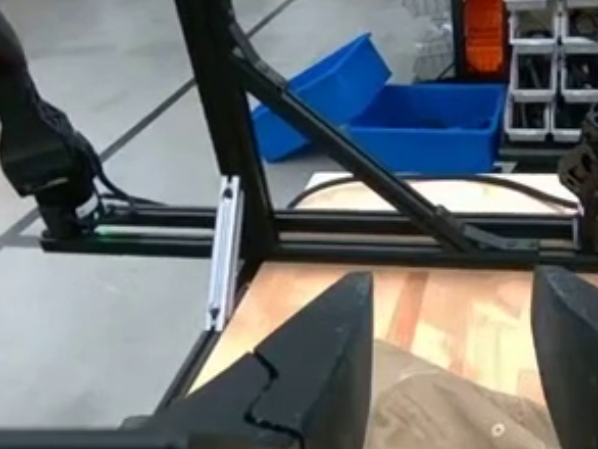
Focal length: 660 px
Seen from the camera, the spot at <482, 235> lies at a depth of 67 cm.
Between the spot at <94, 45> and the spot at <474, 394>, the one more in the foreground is the spot at <474, 394>.
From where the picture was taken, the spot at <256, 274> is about 74 cm away.
